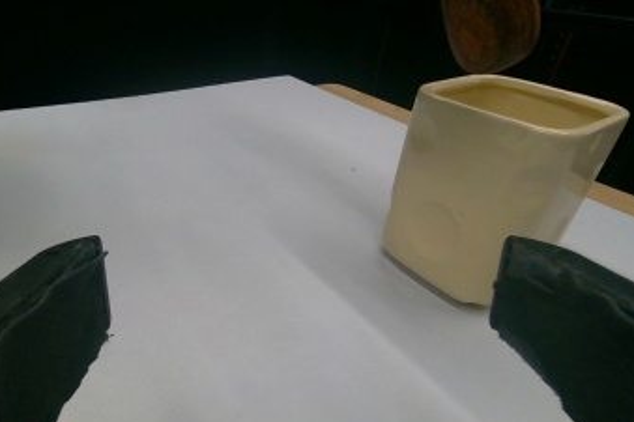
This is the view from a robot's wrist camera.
Input: Planning a pinch grasp on the cup: how wide is it?
Output: 9.3 cm
Input: How big is the cup along its longest side?
Output: 13.3 cm
